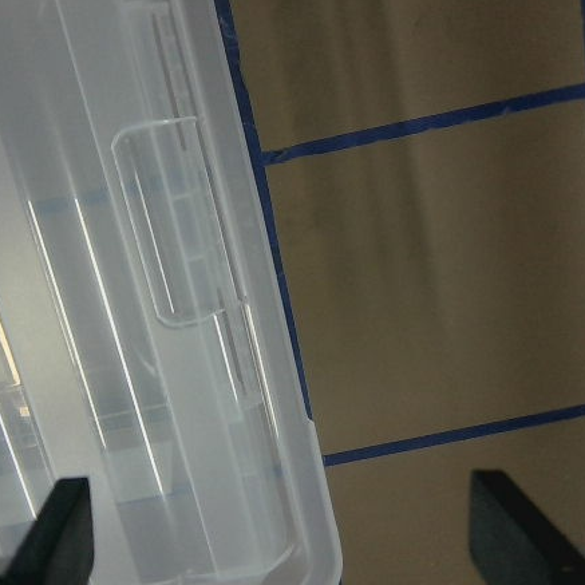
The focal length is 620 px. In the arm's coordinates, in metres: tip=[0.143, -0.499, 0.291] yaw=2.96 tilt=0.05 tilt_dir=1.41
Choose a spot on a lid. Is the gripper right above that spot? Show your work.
Lid: at (38, 291)
Going straight down, the gripper lands at: (258, 358)
Gap right in the picture ~ -0.120 m
Gap up in the picture ~ 0.013 m
Picture right, in the arm's axes = (cos(yaw), sin(yaw)) = (cos(2.96), sin(2.96)) = (-0.984, 0.181)
Picture up, in the arm's axes = (-sin(yaw), cos(yaw)) = (-0.181, -0.984)
Move = gap right * picture right + gap up * picture up = -0.120 * (-0.984, 0.181) + 0.013 * (-0.181, -0.984) = (0.116, -0.035) m
New position = tip + move = (0.143, -0.499) + (0.116, -0.035) = (0.259, -0.534) m
Distance to move = sqrt(0.116**2 + (-0.035)**2) = 0.121 m
Lined up (within 0.02 m)? 0.121 >= 0.02, so no
